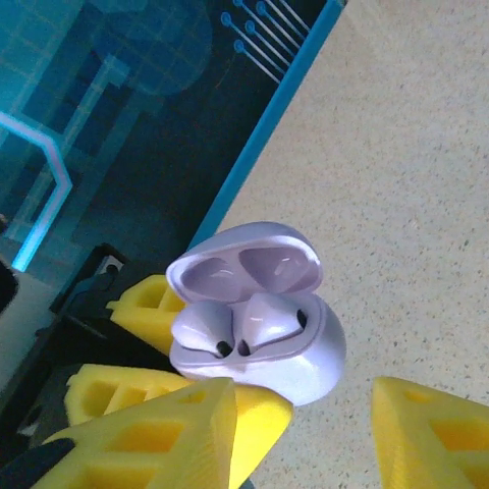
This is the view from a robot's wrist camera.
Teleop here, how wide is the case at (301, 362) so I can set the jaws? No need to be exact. approximately 4 cm
